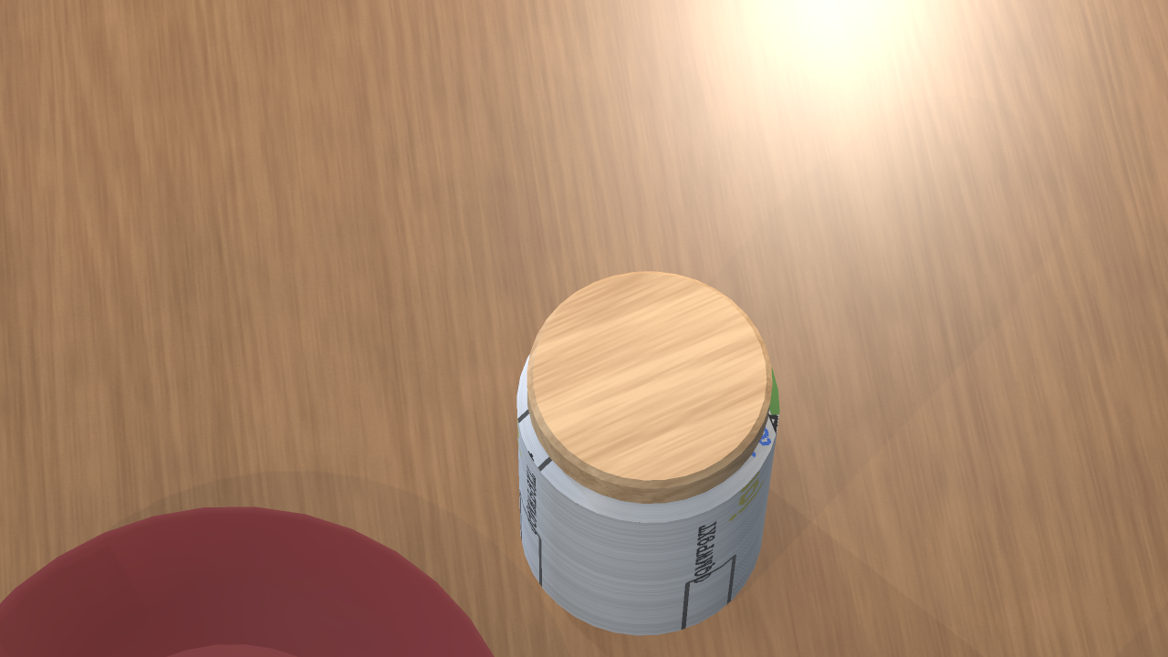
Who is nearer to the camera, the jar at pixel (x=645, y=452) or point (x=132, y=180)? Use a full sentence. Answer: Measured from the camera, the closer of the jar at pixel (x=645, y=452) and point (x=132, y=180) is the jar at pixel (x=645, y=452).
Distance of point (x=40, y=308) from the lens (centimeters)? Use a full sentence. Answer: Seen from the camera, point (x=40, y=308) lies at a depth of 112.5 cm.
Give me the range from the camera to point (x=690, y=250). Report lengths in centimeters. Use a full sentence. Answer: The depth of point (x=690, y=250) is 113.8 cm.
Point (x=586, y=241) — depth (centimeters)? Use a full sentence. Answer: Point (x=586, y=241) has a depth from the camera of 114.0 cm.
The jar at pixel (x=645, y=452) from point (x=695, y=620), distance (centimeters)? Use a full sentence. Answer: The 3D distance between the jar at pixel (x=645, y=452) and point (x=695, y=620) comes to 11.2 cm.
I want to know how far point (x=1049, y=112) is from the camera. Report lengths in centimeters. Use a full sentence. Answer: From the viewpoint of this photo, point (x=1049, y=112) is 116.9 cm away.
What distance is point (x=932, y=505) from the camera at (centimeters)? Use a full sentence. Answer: Point (x=932, y=505) is at a depth of 108.9 cm.
